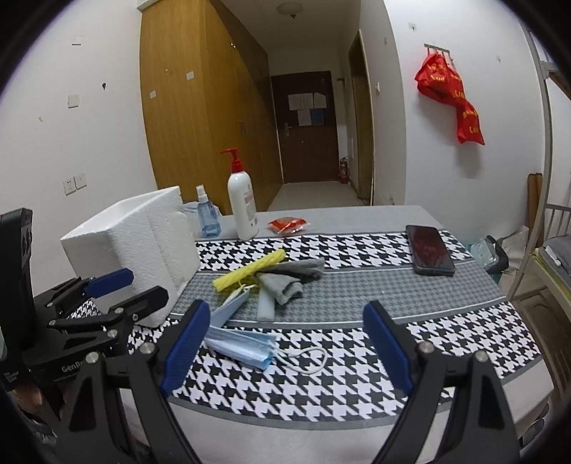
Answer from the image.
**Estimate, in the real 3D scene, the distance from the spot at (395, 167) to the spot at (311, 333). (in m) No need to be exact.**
1.46

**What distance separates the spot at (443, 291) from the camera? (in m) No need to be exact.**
0.26

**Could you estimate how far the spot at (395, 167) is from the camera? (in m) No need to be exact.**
1.33

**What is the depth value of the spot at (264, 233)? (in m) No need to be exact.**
0.49

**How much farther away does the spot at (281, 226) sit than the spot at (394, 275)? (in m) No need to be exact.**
0.16

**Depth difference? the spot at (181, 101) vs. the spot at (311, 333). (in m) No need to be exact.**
0.94

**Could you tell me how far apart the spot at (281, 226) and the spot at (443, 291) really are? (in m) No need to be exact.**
0.34

